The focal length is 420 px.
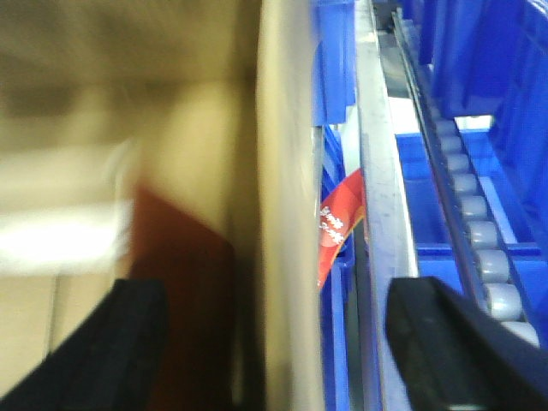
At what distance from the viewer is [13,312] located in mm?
269

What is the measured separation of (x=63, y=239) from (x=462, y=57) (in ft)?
1.379

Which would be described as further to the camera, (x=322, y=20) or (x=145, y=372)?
(x=322, y=20)

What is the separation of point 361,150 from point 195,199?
214mm

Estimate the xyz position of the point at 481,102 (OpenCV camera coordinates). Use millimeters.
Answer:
(236, -102, 485)

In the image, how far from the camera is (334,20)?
0.451 metres

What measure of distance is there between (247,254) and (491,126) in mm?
349

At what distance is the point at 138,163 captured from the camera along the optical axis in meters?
0.327

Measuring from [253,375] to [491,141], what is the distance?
0.390 metres

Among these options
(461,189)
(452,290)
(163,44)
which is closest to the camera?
(452,290)

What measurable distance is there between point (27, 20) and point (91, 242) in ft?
0.536

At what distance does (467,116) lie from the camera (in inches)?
19.99

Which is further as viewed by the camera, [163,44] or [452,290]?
[163,44]

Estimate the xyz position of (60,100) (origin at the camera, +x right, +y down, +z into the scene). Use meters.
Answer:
(-0.187, -0.080, 0.373)

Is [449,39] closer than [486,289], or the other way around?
[486,289]

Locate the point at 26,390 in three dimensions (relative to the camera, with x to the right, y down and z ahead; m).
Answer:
(-0.041, 0.033, 0.070)

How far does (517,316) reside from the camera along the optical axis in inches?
13.10

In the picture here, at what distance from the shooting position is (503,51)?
0.426m

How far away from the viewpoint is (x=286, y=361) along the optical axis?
0.110 meters

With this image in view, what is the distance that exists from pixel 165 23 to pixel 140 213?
0.615 ft

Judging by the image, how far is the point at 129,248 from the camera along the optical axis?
0.490 feet

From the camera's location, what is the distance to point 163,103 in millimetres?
357

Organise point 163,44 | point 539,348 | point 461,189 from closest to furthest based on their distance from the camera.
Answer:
point 539,348
point 163,44
point 461,189
